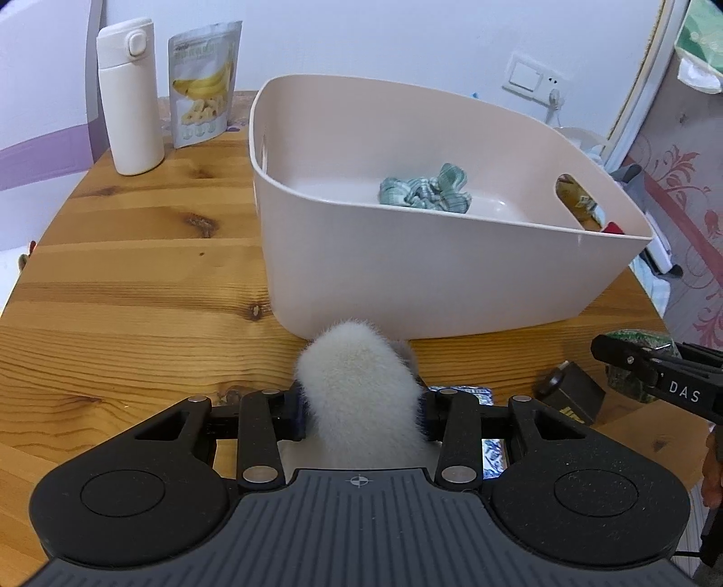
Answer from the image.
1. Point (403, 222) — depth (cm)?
12.7
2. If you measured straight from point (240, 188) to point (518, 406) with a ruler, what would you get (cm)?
31.5
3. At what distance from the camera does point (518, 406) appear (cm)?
8.9
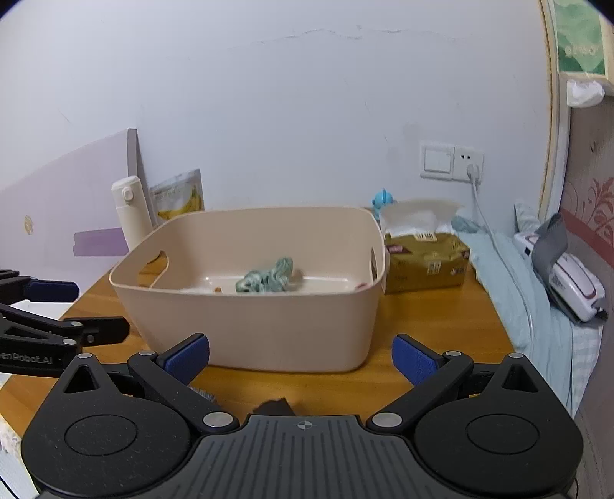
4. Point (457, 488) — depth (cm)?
3.5
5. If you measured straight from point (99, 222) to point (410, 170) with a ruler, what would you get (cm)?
94.4
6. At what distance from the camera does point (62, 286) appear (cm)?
18.5
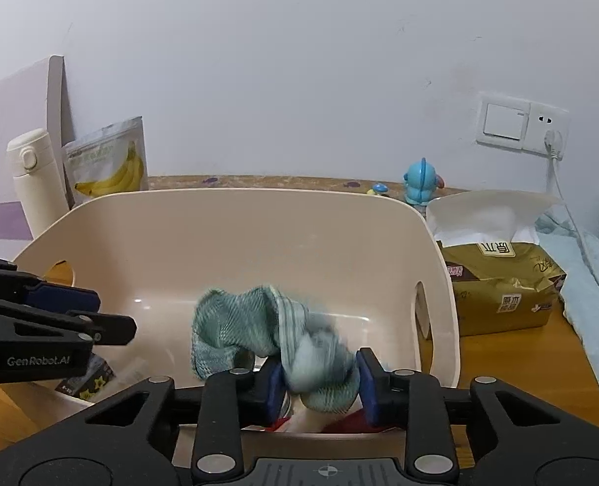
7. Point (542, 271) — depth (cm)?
28.1
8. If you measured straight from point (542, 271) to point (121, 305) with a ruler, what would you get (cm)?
41.2
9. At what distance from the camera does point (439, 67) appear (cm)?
50.7
